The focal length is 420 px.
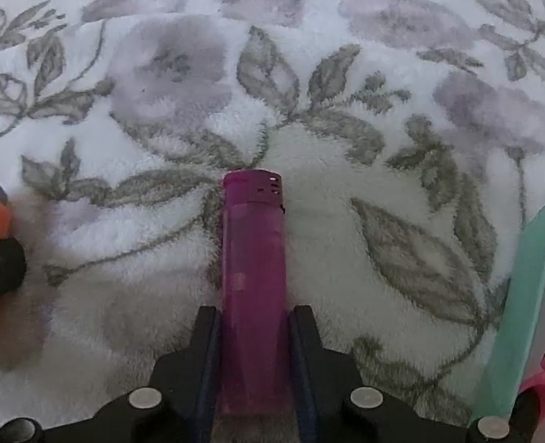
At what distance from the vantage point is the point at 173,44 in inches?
7.36

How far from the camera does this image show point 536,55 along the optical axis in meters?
0.20

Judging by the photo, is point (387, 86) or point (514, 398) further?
point (387, 86)

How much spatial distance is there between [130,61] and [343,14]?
116mm

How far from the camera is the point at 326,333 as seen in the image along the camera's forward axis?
0.416ft

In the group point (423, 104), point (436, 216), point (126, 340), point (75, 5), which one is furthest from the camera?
point (75, 5)

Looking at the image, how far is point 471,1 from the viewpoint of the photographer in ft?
0.72

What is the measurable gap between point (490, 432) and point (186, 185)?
5.00 inches

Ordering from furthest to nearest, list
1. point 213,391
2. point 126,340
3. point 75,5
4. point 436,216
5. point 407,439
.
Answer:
1. point 75,5
2. point 436,216
3. point 126,340
4. point 213,391
5. point 407,439

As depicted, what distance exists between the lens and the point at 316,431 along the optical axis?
0.07 meters

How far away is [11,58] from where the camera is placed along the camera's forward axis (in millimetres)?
198

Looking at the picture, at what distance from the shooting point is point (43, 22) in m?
0.22

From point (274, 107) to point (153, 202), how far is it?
0.210 ft

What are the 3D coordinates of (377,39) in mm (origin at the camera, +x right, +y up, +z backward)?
(55, 93, -196)

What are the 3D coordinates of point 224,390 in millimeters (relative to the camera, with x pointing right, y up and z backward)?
(-13, -48, -111)

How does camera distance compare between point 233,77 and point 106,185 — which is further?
point 233,77

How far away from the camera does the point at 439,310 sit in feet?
0.42

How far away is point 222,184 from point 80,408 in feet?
0.30

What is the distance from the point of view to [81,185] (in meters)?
0.15

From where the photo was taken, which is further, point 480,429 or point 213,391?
point 213,391

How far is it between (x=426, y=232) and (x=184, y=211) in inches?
3.43

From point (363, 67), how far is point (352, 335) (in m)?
0.12

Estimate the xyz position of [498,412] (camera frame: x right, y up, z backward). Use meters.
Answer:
(0.061, -0.051, -0.092)
